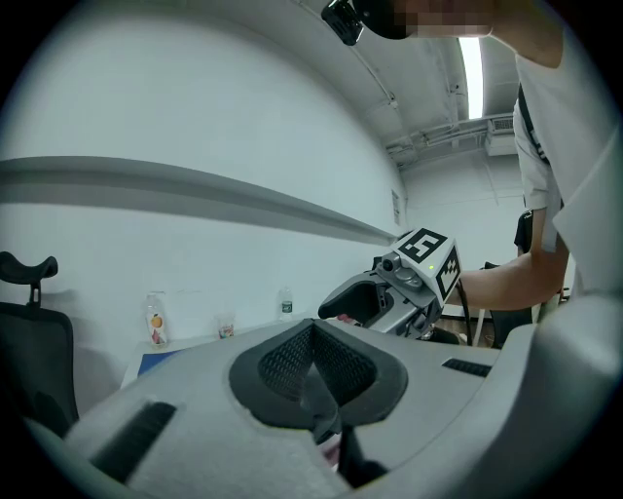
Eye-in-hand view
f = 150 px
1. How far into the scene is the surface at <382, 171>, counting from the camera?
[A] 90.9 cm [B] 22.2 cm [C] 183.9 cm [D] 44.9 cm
C
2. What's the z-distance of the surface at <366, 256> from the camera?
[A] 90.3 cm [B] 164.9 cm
B
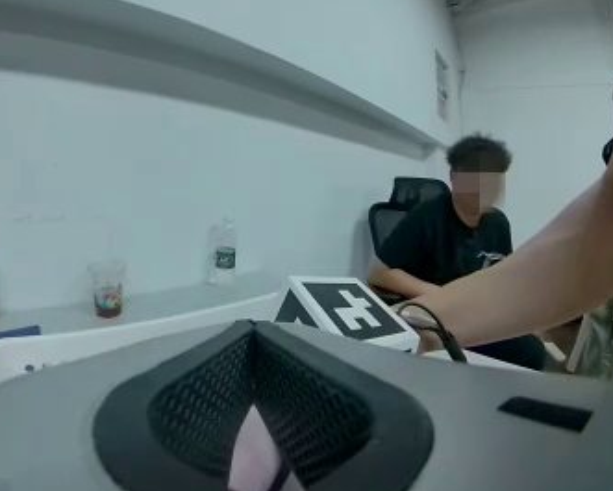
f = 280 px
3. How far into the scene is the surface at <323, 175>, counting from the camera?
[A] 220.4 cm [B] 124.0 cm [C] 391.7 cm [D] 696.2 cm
B
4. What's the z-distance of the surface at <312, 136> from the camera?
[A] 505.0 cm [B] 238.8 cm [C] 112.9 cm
C
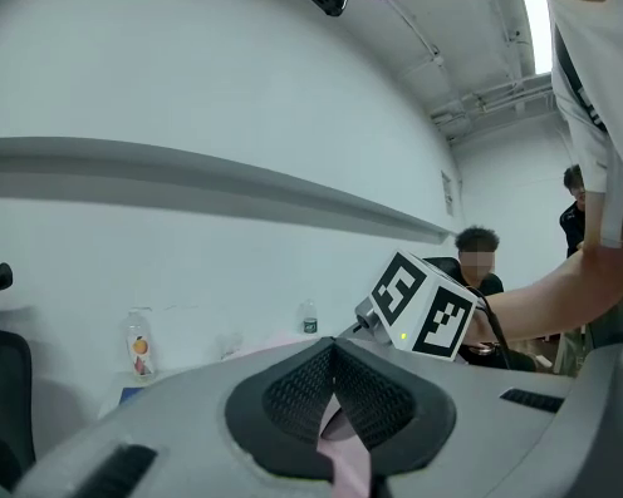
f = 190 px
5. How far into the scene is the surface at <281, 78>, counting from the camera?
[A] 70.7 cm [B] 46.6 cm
A
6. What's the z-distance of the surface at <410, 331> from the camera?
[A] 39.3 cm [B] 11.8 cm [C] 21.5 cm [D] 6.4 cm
B
